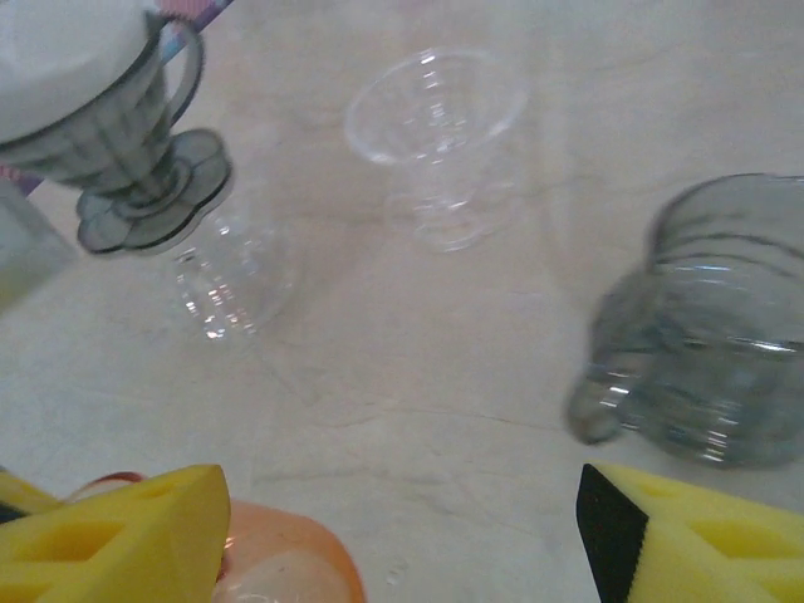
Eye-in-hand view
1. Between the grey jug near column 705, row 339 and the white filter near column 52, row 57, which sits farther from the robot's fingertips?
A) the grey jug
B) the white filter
B
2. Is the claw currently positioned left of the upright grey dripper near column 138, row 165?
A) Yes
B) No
B
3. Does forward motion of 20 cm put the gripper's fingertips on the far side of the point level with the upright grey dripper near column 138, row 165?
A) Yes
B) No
A
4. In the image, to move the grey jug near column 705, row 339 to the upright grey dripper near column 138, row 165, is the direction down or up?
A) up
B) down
A
